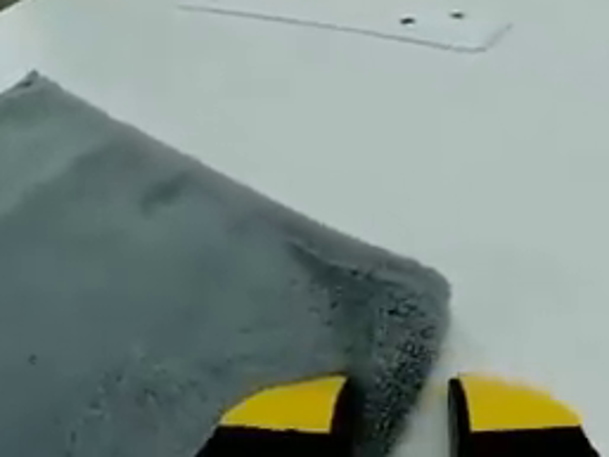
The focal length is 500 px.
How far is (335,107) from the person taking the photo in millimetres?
240

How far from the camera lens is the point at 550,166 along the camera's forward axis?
0.18m

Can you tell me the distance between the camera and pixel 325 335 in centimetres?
14.3

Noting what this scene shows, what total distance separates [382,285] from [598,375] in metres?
0.07

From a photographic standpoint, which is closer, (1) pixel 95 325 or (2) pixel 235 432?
(2) pixel 235 432

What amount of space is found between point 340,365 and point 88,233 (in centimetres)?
12.4

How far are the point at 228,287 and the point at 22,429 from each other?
0.290 feet

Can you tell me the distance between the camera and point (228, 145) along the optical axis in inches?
9.13

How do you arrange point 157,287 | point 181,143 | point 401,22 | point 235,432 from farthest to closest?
1. point 401,22
2. point 181,143
3. point 157,287
4. point 235,432

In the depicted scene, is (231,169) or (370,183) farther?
(231,169)

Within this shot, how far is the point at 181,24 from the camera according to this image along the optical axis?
378 millimetres

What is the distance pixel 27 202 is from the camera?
0.735ft

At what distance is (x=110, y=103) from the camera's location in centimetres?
29.4

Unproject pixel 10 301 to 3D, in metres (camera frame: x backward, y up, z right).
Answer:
(-0.178, -0.033, -0.120)

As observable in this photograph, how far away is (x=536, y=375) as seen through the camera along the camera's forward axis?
123mm

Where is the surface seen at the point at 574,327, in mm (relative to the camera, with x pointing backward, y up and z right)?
(-130, -31, 77)

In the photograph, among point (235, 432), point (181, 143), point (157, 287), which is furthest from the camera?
point (181, 143)

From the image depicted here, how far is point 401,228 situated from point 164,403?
0.10m

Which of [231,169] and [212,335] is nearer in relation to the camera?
[212,335]

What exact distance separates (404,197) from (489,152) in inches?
1.71

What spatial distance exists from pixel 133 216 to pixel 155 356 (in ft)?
0.24

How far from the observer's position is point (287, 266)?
0.540 feet

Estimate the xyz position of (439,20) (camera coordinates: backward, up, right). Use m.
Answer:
(-0.297, 0.135, 0.086)
